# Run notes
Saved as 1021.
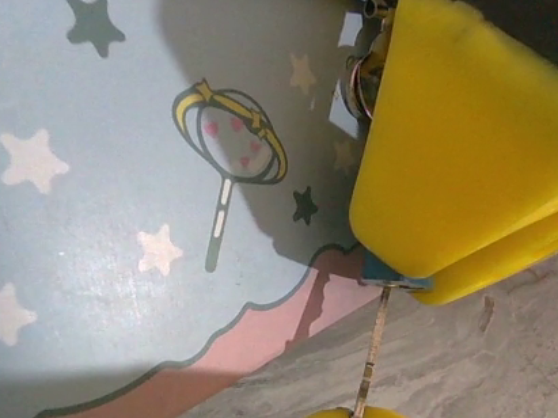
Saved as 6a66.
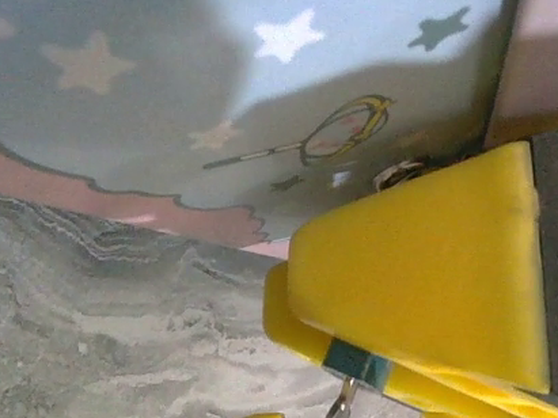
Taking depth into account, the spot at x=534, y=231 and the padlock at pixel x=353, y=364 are 3.5 centimetres apart.
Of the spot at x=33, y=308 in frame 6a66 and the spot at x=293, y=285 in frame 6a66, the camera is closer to the spot at x=293, y=285 in frame 6a66.
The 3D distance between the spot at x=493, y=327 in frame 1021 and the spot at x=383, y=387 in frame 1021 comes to 7.5 centimetres.
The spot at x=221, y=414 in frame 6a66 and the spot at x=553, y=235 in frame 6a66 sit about 11.6 centimetres from each other.
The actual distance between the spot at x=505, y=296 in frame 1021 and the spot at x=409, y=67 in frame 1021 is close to 22.4 centimetres.
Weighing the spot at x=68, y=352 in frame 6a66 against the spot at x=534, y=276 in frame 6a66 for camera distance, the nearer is the spot at x=534, y=276 in frame 6a66.
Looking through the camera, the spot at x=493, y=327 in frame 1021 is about 24.3 centimetres away.
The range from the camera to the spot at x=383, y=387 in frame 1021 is 20.3 centimetres.
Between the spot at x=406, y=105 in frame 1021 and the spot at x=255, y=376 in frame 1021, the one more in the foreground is the spot at x=406, y=105 in frame 1021.
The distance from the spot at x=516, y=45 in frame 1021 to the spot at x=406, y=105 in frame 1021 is 1.6 centimetres.
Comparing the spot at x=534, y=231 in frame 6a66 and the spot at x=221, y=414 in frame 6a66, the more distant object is the spot at x=221, y=414 in frame 6a66.
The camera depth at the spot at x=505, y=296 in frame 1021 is 25.9 centimetres.
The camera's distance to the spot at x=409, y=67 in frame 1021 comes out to 6.9 centimetres.
